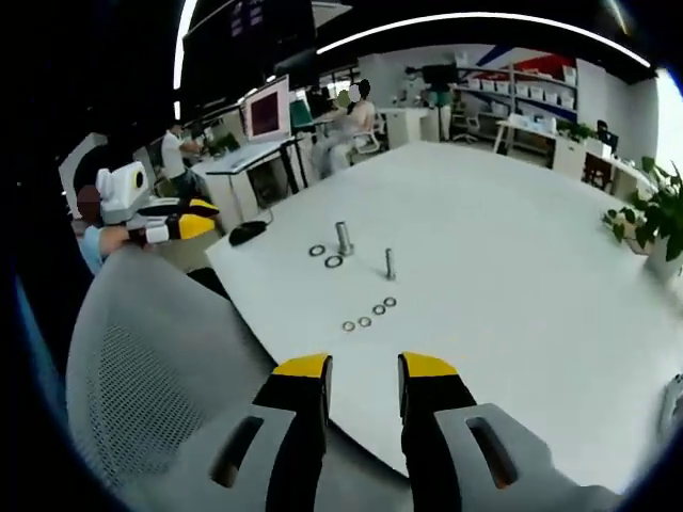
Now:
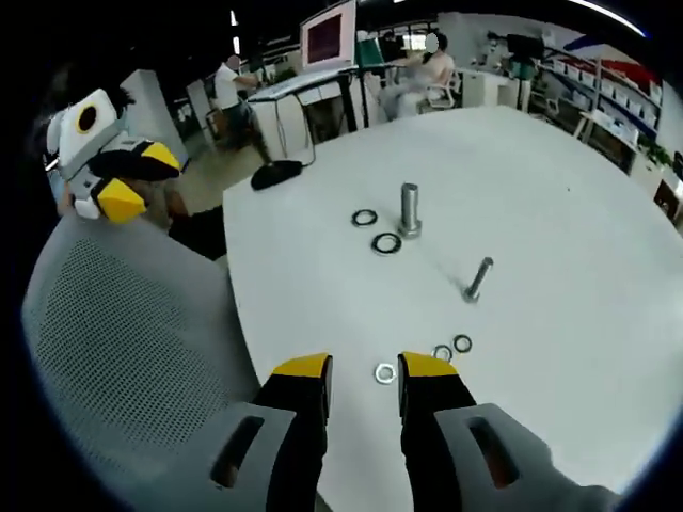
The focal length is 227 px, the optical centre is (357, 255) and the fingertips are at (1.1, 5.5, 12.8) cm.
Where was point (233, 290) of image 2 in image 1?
[238, 316]
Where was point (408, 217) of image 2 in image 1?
[344, 243]
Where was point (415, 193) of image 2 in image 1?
[344, 226]
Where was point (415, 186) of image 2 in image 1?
[344, 221]
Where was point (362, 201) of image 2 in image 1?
[314, 240]
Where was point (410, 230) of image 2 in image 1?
[346, 251]
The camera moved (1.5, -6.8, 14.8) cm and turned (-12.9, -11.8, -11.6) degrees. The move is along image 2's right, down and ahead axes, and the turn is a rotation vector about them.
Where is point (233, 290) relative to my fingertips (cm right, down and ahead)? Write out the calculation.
Same point in image 1: (238, 316)
Lens distortion: too large to triangulate
Depth by eye ≈ 27.4 cm
Right of the camera ≈ -17.0 cm
Down from the camera ≈ 4.9 cm
Offset = (right, down, depth) - fingertips = (-17.0, 4.9, 27.4) - (1.1, 5.5, 12.8) = (-18.1, -0.6, 14.6) cm
If I closed now, would that point be between the fingertips? no
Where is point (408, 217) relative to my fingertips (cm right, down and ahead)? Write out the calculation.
Same point in image 1: (344, 243)
Lens distortion: small
With the camera's turn undone = (344, 243) rotated by (12.9, 11.8, 11.6) degrees = (400, 192)
Shift in y = 192 - 217 = -25 px
Pixels from centre = 192 - 255 = -63 px
Depth = (focal length × move down - pixels from centre × move ahead) / shift = (227 × (-6.8) - (-63) × 14.8) / (-25) = (-1543.6 - (-932.4)) / (-25) = -611.2 / (-25) = 24.4 cm
Right of the camera ≈ 5.6 cm
Down from the camera ≈ -4.2 cm
Offset = (right, down, depth) - fingertips = (5.6, -4.2, 24.4) - (1.1, 5.5, 12.8) = (4.5, -9.7, 11.6) cm
If I closed now, would that point be between the fingertips? no
